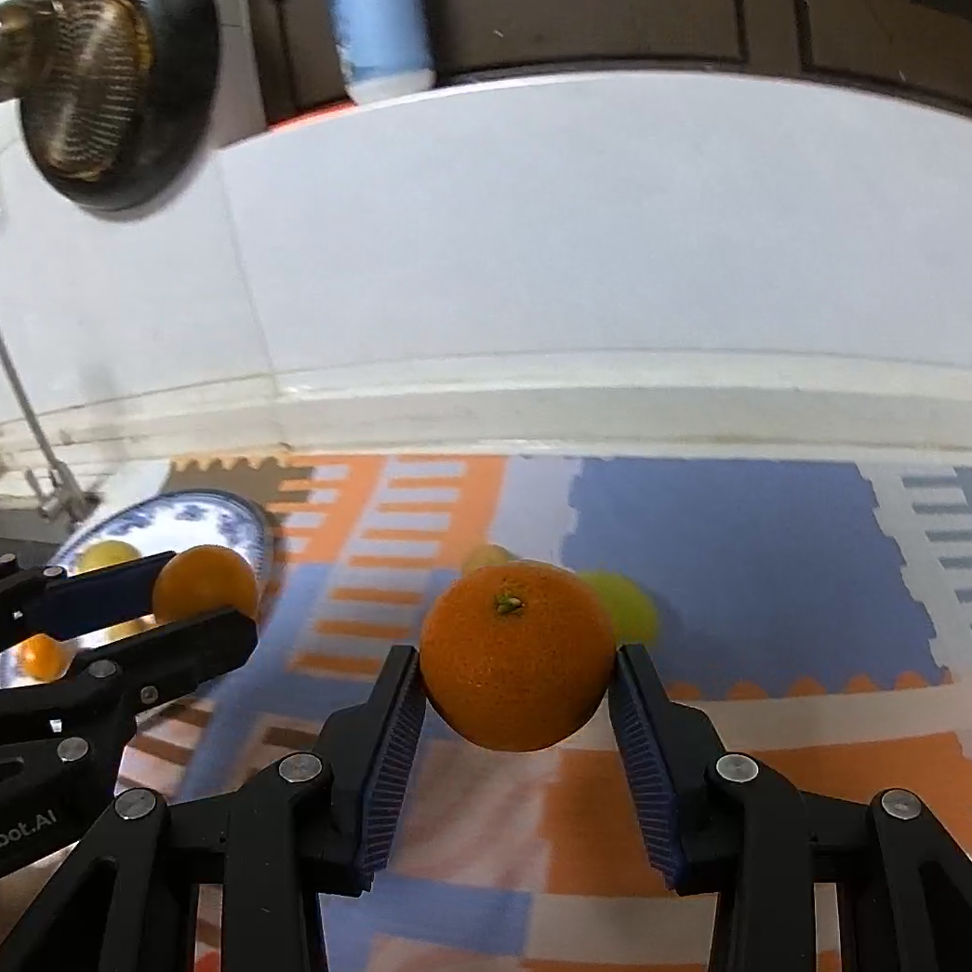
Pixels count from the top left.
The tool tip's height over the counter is ten centimetres.
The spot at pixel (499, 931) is zero centimetres above the counter.
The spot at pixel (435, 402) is three centimetres above the counter.
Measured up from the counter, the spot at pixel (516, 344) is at six centimetres.
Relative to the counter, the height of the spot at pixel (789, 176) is eighteen centimetres.
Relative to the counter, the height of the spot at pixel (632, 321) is eight centimetres.
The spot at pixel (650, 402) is three centimetres above the counter.
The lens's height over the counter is twenty-one centimetres.
